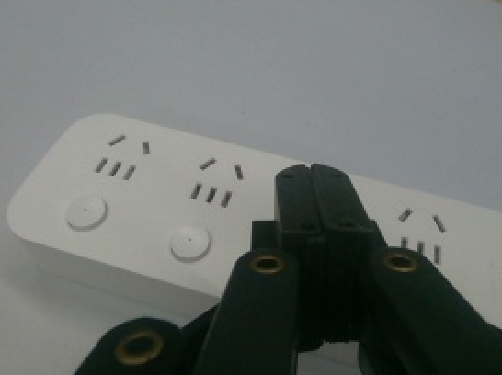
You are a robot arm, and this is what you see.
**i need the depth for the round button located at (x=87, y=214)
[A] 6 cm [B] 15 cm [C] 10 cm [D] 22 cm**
[B] 15 cm

